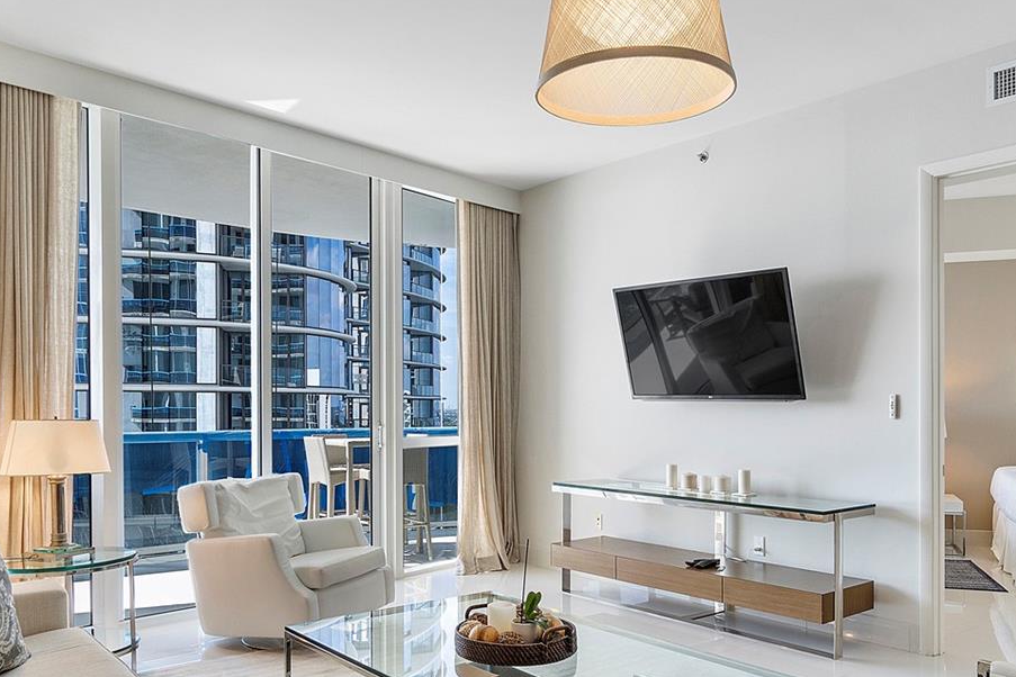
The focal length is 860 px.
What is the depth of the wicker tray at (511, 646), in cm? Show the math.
Opposite edges: (454, 631), (576, 646)
Physical span ≈ 37.6 cm
Span in pixels = √((576 - 454)² + (646 - 631)²) = 123 px
Depth = focal length · physical span / span in pixels = 860 · 37.6 / 123 = 262.9 cm
